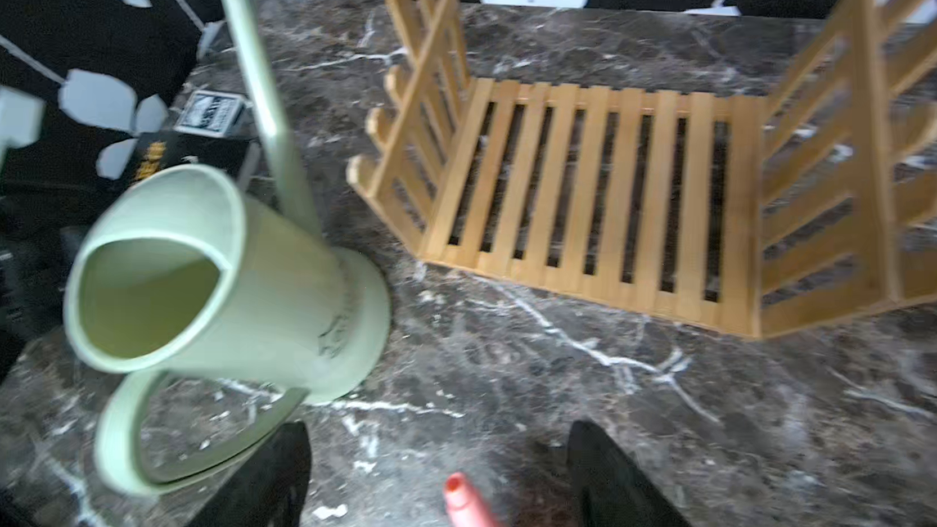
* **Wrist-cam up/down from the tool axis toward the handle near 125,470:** down
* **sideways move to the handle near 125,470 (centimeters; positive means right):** -14.2
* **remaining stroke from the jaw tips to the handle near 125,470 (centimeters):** 4.3
